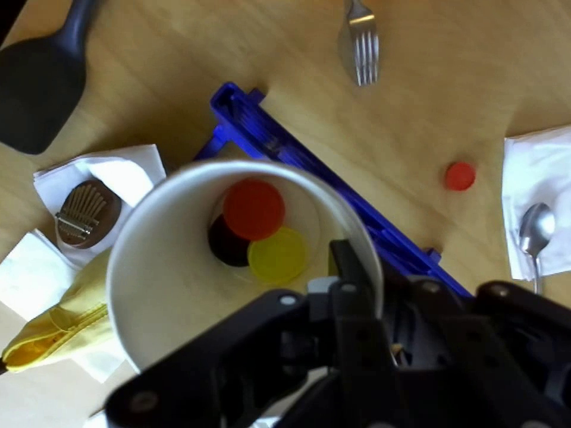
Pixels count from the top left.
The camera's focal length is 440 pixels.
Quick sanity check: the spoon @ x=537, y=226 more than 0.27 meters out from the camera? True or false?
True.
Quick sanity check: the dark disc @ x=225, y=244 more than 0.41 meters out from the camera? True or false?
False.
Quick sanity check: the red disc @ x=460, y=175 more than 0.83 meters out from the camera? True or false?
False.
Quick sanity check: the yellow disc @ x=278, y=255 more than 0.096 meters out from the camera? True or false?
True.
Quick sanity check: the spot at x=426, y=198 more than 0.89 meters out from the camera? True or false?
False.
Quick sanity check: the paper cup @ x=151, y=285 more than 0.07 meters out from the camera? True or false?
True.
